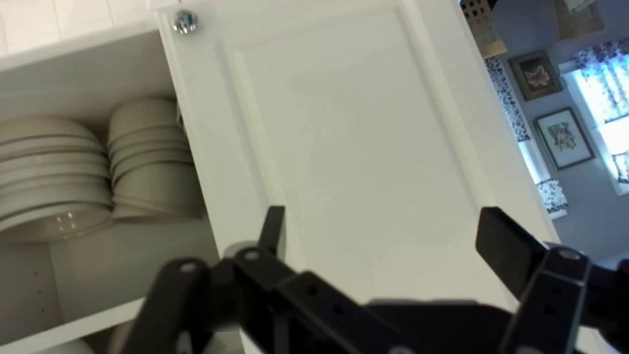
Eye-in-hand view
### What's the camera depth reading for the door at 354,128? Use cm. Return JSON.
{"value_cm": 47.1}

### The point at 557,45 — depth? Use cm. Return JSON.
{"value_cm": 296.3}

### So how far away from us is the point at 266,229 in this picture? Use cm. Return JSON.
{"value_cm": 13.6}

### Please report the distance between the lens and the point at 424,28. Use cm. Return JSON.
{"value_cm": 48.2}

